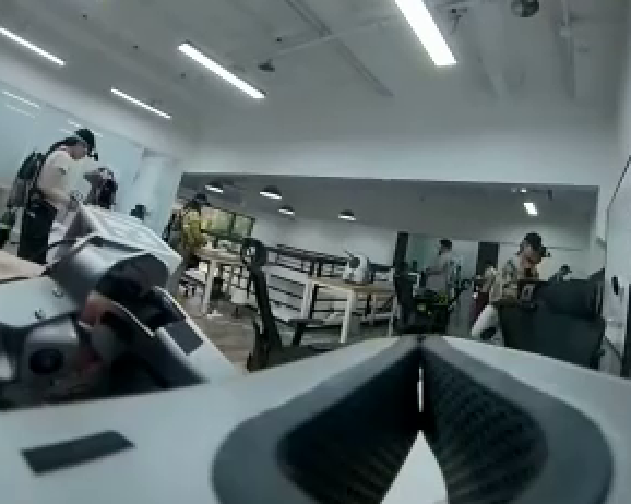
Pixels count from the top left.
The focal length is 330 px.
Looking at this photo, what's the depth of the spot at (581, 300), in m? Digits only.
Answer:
1.138
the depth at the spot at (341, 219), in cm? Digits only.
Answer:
498.1
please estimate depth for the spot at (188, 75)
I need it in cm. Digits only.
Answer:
537.4
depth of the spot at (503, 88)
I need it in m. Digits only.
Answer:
2.650
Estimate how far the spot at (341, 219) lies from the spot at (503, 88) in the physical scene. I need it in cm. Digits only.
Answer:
298.5
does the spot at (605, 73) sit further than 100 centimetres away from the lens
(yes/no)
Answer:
Yes.
